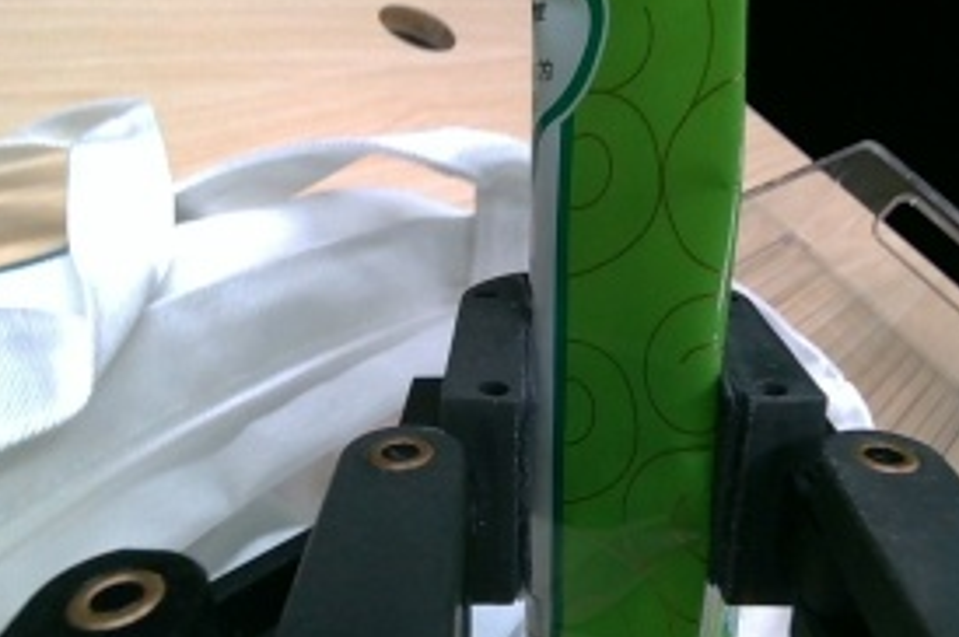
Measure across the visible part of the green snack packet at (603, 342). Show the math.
Physical span: about 2.1 cm
Edge pixels: (538, 342), (724, 343)
Span in the image = sqrt((724 - 538)^2 + (343 - 342)^2) = 186 px
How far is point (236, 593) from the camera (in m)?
0.069
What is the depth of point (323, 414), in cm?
20.4
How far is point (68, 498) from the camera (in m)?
0.157
